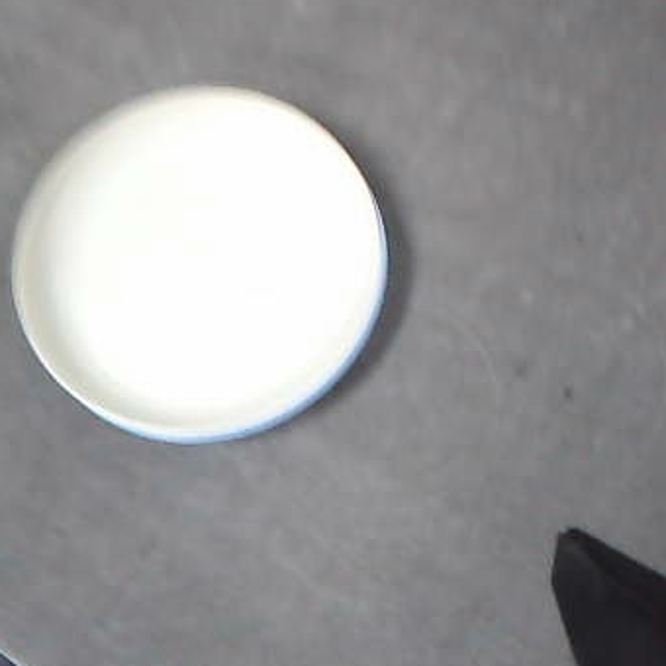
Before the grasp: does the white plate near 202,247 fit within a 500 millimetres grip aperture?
Yes.
